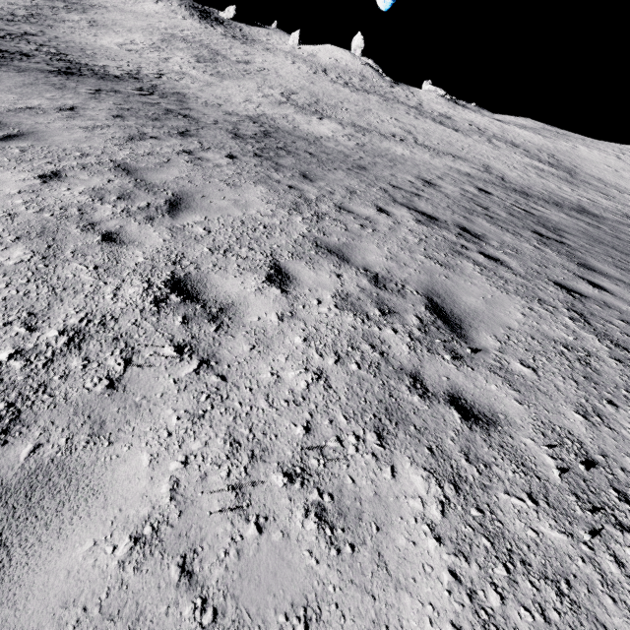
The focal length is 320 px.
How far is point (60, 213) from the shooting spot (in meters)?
3.94

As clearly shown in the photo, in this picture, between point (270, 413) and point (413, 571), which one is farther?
point (270, 413)

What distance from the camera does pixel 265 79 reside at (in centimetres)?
3019

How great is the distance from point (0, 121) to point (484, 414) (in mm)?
10040

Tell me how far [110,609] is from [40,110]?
10.8m

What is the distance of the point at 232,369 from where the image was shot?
2422mm

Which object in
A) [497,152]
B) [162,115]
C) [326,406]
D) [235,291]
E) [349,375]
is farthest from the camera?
[497,152]

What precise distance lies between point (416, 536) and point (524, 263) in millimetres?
5716

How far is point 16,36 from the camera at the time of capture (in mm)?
19891

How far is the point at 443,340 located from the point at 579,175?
31.5m

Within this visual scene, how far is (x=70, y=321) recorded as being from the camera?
2541 millimetres

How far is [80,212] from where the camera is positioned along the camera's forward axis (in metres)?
4.05

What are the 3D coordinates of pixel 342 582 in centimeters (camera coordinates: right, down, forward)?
(13, 127, 150)

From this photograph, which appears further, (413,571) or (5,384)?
(5,384)

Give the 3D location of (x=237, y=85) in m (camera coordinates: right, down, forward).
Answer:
(-6.37, -18.95, 25.97)

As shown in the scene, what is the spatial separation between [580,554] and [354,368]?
5.63ft

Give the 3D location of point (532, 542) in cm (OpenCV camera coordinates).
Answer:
(123, 130, 179)

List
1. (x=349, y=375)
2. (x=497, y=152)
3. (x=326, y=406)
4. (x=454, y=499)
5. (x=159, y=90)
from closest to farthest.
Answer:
(x=454, y=499) → (x=326, y=406) → (x=349, y=375) → (x=159, y=90) → (x=497, y=152)

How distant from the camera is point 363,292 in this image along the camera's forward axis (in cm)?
369

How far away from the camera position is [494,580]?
161cm

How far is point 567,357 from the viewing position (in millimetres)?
3400

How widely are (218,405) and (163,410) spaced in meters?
0.34

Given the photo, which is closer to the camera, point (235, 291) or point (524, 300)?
point (235, 291)
